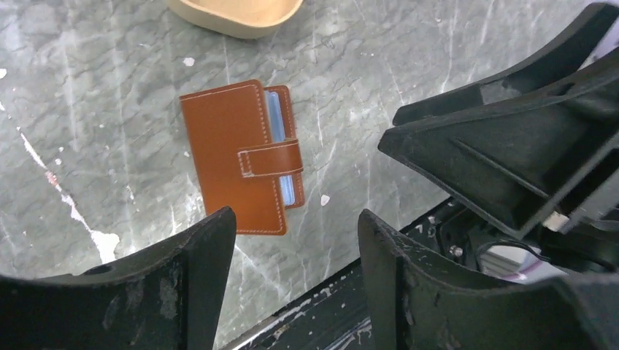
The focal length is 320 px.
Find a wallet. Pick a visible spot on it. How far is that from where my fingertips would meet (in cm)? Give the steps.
Where the fingertips would meet: at (295, 214), depth ≈ 14.9 cm
Wallet: at (239, 120), depth ≈ 20.4 cm
Forward = object depth - fingertip depth = 20.4 - 14.9 = 5.5 cm
Right of the fingertips ≈ -3.9 cm
Down from the fingertips ≈ -5.4 cm
Total distance = sqrt(forward^2 + right^2 + down^2) = sqrt(5.5^2 + (-3.9)^2 + (-5.4)^2) = 8.6 cm
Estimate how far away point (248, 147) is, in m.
0.207
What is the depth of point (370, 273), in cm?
11.9
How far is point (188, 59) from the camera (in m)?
0.232
